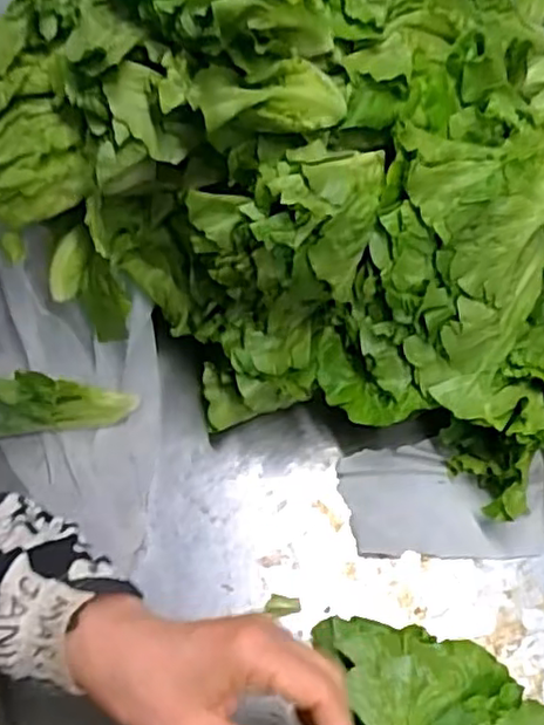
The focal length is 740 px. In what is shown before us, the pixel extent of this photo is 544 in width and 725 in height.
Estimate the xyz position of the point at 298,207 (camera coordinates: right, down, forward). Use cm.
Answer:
(1.6, -8.8, 43.9)

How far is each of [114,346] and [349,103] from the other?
252 mm

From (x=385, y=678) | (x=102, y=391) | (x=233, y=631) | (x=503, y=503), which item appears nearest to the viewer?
(x=233, y=631)

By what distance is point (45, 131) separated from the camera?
0.542 meters

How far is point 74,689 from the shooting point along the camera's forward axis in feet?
1.169

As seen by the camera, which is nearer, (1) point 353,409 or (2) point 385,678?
(2) point 385,678

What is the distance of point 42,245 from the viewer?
0.622 m

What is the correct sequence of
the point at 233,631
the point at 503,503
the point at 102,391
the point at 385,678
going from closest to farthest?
the point at 233,631
the point at 385,678
the point at 503,503
the point at 102,391

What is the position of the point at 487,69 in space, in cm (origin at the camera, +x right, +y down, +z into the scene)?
(14.2, -19.0, 50.3)

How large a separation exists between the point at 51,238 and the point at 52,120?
0.345 ft

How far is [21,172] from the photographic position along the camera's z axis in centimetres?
53.4

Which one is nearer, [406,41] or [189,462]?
[406,41]

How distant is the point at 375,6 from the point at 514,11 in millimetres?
252

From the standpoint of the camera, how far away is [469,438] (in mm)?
531

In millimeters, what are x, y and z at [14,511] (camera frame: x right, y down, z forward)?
(-141, 83, 411)

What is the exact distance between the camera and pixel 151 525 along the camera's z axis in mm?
539

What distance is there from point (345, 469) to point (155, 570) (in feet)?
0.519

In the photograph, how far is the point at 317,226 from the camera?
1.458ft

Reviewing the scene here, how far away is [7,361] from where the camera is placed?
2.083 ft

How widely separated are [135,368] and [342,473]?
0.606ft

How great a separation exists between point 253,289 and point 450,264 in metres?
0.132

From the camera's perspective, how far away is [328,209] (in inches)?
17.33
